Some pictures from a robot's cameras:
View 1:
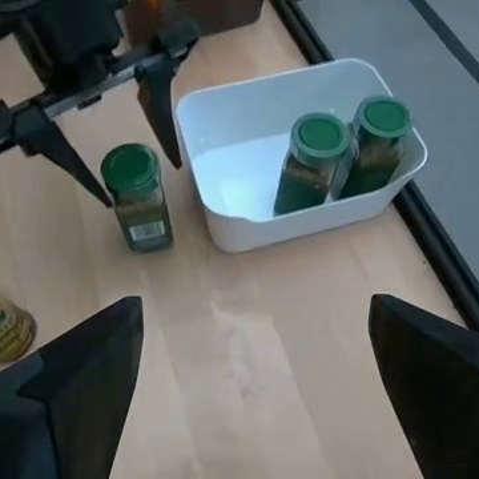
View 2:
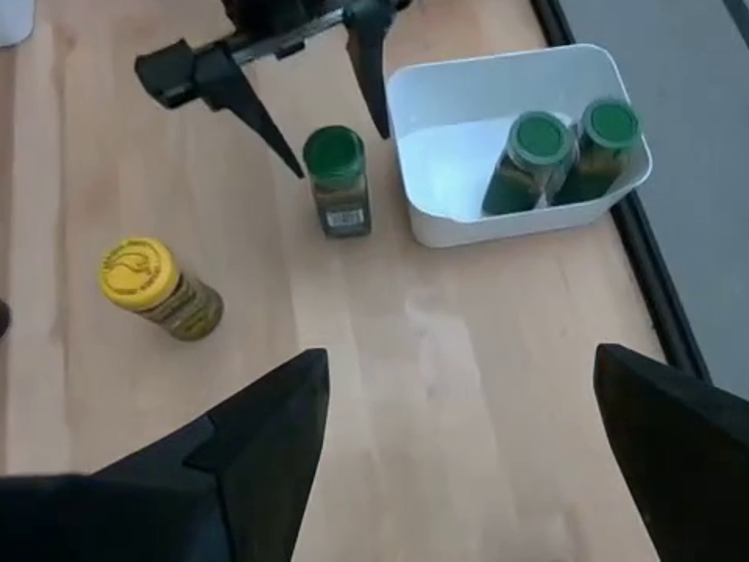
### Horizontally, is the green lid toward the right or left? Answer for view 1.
Right

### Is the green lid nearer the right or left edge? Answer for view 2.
Right

